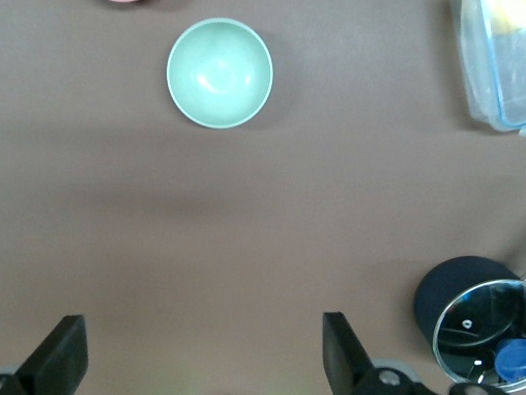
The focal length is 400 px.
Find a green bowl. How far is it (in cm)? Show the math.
Position in the image: (221, 73)
Edge pixels: (219, 18), (219, 128)
Size in the image = 128 - 18 = 110 px
Physical size ≈ 14.2 cm
Depth = focal length × physical size / size in the image = 400 × 14.2 / 110 = 51.6 cm
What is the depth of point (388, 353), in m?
0.645
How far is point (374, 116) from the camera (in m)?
0.559
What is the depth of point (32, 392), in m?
0.111
